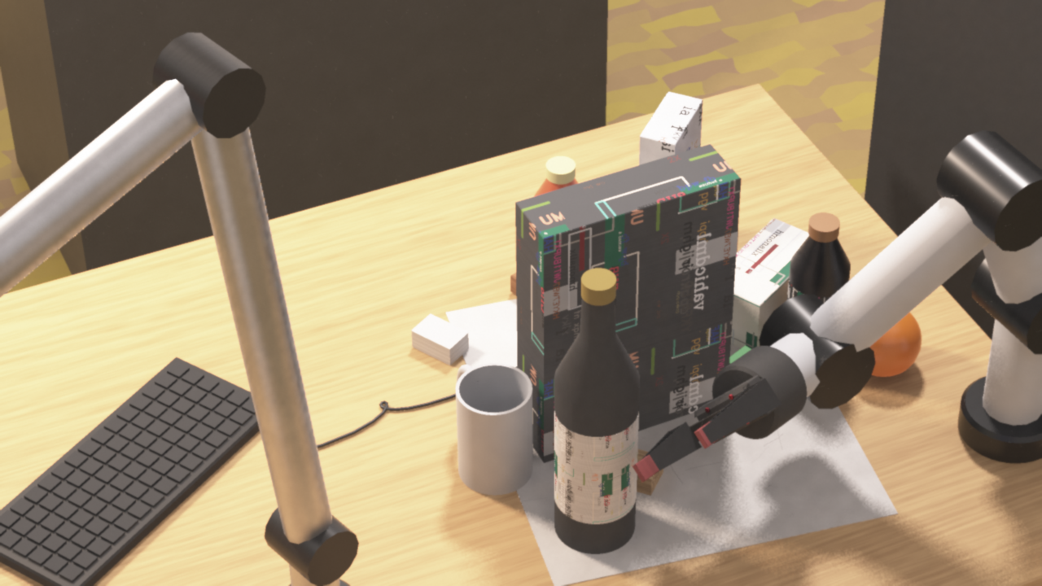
Q: Estimate the distance from the camera to the spot at pixel (1039, 574).
A: 225 centimeters
Q: How far from the camera would you say the block @ (440, 339) is?
A: 247 centimeters
Q: If I'm looking through this camera, how far away is the keyboard @ (125, 476)?
A: 233 centimeters
Q: Guess how far the box @ (655, 268) is from the lens.
A: 227 centimeters
Q: Distance, the spot at pixel (571, 462) to the block @ (440, 339)?
A: 31 centimeters
